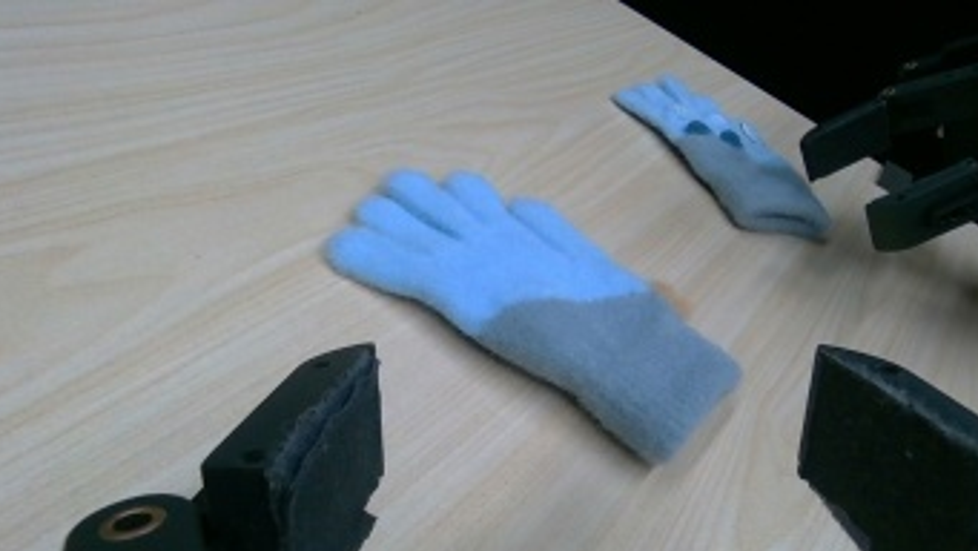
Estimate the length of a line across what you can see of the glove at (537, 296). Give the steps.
Physical size ≈ 12.9 cm
Edge pixels: (375, 195), (711, 404)
Apparent size = √((711 − 375)² + (404 − 195)²) = 396 px
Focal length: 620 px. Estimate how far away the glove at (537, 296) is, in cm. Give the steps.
Distance = focal length × physical size ÷ apparent size = 620 × 12.9 ÷ 396 = 20.2 cm
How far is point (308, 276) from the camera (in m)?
0.185
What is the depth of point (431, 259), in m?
0.193
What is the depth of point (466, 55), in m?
0.318
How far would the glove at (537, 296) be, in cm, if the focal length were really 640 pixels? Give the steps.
Distance = focal length × physical size ÷ apparent size = 640 × 12.9 ÷ 396 = 20.8 cm
